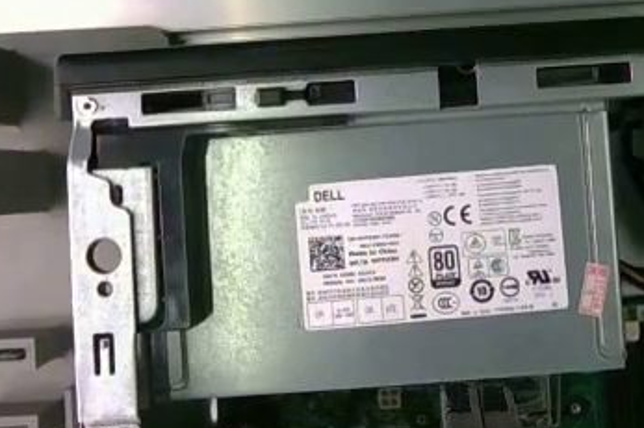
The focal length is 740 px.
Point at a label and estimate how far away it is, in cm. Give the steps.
Position in the image: (448, 245)
Edge pixels: (299, 259), (562, 236)
Size in the image = sqrt((562 - 299)**2 + (259 - 236)**2) = 264 px
Actual size ~ 7.7 cm
Distance from the camera = focal length * actual size / size in the image = 740 * 7.7 / 264 = 21.6 cm
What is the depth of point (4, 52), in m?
0.36
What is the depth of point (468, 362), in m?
0.21
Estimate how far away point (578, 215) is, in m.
0.22
